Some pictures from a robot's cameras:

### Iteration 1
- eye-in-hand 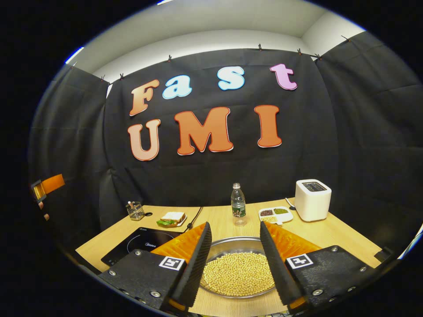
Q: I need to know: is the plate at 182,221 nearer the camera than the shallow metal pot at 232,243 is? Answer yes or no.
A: No.
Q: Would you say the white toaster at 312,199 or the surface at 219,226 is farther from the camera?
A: The surface at 219,226.
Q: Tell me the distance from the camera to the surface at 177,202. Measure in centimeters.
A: ~89.2 cm.
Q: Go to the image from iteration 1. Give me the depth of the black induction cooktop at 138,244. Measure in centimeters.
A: ~35.6 cm.
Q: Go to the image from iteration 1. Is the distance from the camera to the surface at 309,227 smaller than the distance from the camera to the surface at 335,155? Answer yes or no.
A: Yes.

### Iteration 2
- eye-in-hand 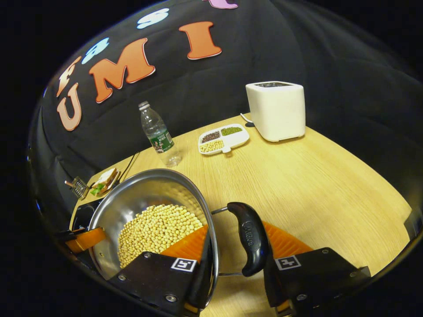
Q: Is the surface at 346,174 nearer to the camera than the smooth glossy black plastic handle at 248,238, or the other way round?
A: The smooth glossy black plastic handle at 248,238.
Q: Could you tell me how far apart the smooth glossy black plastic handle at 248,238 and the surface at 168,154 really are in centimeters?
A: ~34.9 cm.
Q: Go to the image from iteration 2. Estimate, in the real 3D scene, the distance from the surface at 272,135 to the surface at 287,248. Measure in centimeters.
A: ~29.6 cm.

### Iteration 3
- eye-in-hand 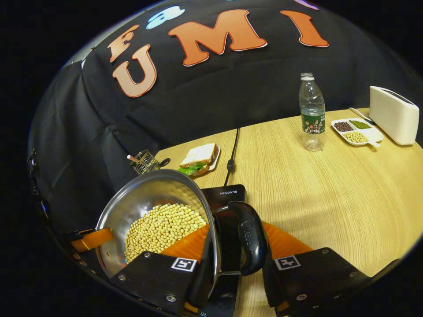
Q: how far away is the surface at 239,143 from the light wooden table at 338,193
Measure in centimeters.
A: ~33.8 cm.
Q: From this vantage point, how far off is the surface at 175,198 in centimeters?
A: ~22.5 cm.
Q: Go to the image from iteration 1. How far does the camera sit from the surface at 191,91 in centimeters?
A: ~84.3 cm.
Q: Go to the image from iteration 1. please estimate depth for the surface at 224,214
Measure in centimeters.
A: ~64.8 cm.
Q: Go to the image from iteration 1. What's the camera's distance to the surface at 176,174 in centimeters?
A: ~87.9 cm.
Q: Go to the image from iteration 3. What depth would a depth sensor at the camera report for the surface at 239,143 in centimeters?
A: ~45.3 cm.
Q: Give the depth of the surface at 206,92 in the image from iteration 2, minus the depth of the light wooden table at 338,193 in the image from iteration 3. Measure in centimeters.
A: 41.3 cm.
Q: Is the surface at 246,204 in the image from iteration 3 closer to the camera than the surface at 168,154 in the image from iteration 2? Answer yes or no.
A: Yes.
